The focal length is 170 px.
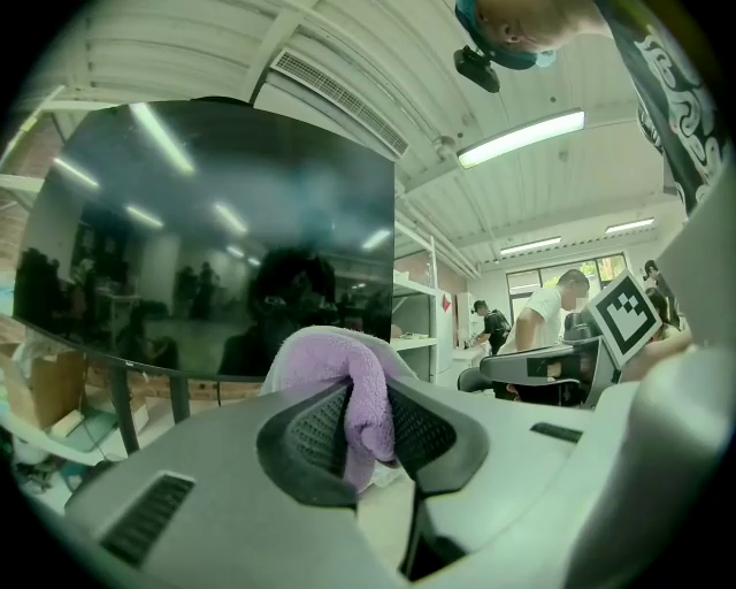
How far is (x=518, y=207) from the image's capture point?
89.04 inches

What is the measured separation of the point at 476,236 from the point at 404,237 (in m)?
2.716

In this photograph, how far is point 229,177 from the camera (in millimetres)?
313

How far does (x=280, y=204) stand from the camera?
14.90 inches

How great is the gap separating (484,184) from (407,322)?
2.289 metres

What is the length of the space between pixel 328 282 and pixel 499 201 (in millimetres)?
3262

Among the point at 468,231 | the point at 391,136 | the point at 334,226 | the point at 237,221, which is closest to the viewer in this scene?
the point at 237,221

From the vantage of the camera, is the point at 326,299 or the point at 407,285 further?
the point at 407,285

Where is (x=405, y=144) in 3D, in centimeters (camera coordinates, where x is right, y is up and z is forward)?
(37.7, 142.3, 137.0)

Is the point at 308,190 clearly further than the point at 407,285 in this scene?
No

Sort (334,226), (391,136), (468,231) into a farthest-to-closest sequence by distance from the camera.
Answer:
(468,231) > (391,136) > (334,226)

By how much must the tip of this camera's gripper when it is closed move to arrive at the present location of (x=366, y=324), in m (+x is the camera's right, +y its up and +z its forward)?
(-0.008, -0.041, 0.374)

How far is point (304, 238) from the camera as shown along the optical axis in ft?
1.340

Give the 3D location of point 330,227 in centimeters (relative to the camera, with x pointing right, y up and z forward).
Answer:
(-9.6, 17.2, 44.6)

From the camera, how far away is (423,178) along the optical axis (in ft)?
6.244

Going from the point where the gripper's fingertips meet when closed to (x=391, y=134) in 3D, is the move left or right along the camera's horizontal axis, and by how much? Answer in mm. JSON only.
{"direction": "right", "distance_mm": 224}

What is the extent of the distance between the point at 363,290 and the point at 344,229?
7.06 inches

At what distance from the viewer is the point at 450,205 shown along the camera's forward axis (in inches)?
99.98

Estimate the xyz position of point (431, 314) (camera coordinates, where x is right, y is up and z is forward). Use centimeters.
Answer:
(68.2, -24.4, 174.5)

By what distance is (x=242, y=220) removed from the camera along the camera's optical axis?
333 mm

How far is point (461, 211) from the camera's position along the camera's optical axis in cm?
264.9

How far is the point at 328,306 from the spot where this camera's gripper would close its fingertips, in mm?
339

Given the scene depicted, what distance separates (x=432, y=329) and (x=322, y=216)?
162.0 cm

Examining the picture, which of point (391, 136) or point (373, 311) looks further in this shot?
point (391, 136)

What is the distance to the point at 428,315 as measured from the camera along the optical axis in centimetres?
176.6

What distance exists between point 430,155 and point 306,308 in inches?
90.81

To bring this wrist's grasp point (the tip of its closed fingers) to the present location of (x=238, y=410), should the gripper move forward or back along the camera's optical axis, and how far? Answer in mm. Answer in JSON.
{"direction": "back", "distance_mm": 51}
